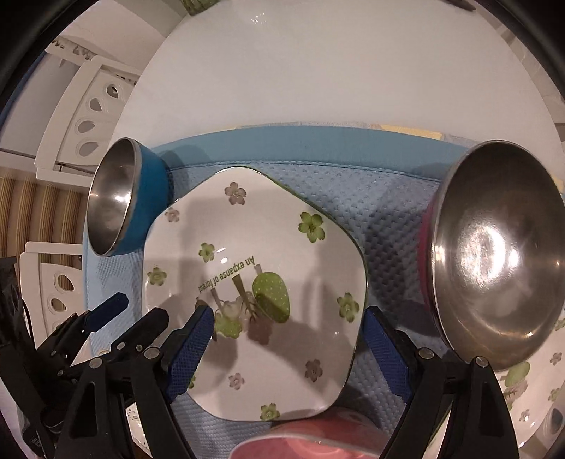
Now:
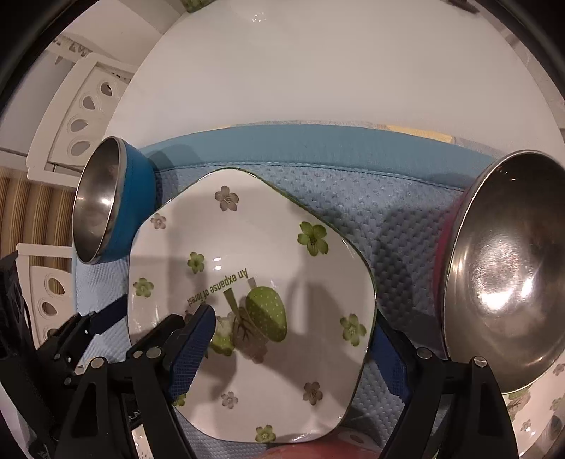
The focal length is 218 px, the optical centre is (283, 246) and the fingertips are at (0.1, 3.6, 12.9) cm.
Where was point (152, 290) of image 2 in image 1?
[164, 278]
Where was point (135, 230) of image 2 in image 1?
[150, 224]
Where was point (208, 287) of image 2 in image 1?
[218, 274]
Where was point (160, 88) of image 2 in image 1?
[167, 91]
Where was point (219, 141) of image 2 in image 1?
[227, 142]
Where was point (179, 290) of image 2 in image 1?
[191, 278]
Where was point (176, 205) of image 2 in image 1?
[189, 200]
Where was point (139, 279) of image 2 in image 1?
[153, 269]
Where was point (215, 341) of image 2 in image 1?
[223, 325]
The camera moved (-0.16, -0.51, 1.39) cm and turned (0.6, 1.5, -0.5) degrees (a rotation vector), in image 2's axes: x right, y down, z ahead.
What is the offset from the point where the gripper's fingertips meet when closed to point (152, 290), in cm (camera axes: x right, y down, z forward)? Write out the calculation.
Match in image 1: (164, 278)
Lens distortion: too large to triangulate
Estimated depth ≈ 12.9 cm
Right of the camera ≈ -9.1 cm
Down from the camera ≈ 3.0 cm
Offset = (right, down, depth) - fingertips = (-9.1, 3.0, 12.9) - (0.1, 3.6, 12.9) = (-9.2, -0.6, 0.0) cm
Between the fingers? no
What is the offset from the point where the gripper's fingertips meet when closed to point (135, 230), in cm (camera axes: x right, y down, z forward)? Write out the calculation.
Match in image 1: (150, 224)
Lens distortion: too large to triangulate
Estimated depth ≈ 13.9 cm
Right of the camera ≈ -11.3 cm
Down from the camera ≈ -1.2 cm
Offset = (right, down, depth) - fingertips = (-11.3, -1.2, 13.9) - (0.1, 3.6, 12.9) = (-11.4, -4.8, 1.0) cm
Between the fingers? no
